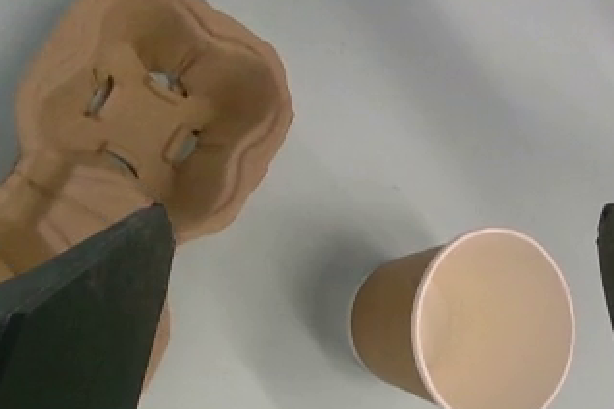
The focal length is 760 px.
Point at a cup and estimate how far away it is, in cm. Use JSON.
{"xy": [464, 323], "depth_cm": 40.9}
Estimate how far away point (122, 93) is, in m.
0.351
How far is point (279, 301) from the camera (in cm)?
37.7
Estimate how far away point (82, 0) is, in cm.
30.9
